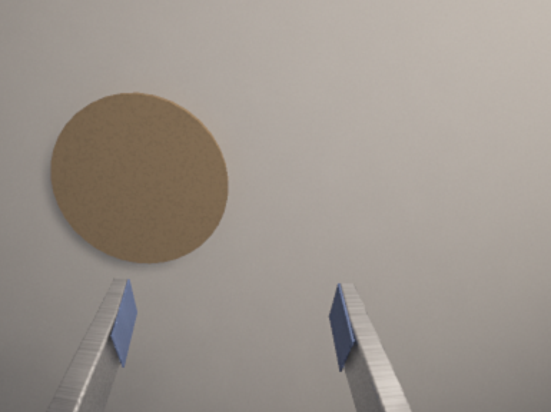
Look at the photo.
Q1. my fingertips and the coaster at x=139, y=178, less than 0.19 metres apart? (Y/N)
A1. Y.

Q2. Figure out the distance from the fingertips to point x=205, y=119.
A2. Approximately 0.104 metres.

